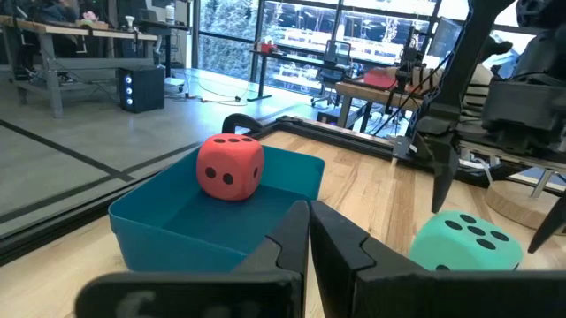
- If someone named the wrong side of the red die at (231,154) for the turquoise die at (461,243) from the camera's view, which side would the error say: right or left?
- Left
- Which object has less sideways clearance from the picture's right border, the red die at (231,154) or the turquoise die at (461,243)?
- The turquoise die
